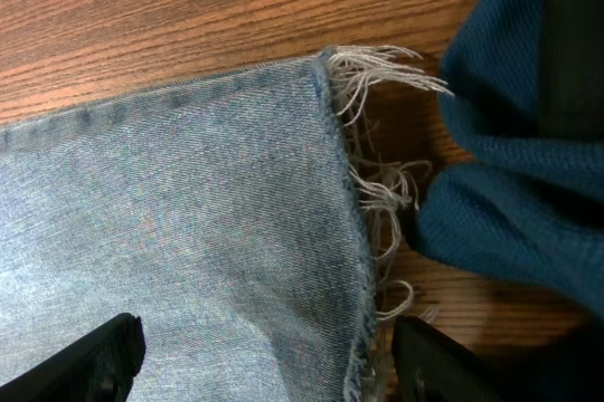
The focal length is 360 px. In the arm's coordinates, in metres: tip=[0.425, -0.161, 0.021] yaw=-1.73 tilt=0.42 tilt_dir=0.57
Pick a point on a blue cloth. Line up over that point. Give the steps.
Blue cloth: pixel (524, 216)
Going straight down, the gripper lands at: (286, 303)
Gap right in the picture ≈ 0.050 m
Gap up in the picture ≈ 0.035 m
Picture right, in the arm's axes = (cos(yaw), sin(yaw)) = (cos(-1.73), sin(-1.73)) = (-0.159, -0.987)
Picture up, in the arm's axes = (-sin(yaw), cos(yaw)) = (0.987, -0.159)
Move = gap right × picture right + gap up × picture up = 0.050 × (-0.159, -0.987) + 0.035 × (0.987, -0.159) = (0.027, -0.055) m
New position = tip + move = (0.425, -0.161) + (0.027, -0.055) = (0.452, -0.216) m
Length of the move = √(0.027² + (-0.055)²) = 0.061 m
Lined up before moving (within 0.02 m)? 0.061 ≥ 0.02, so no
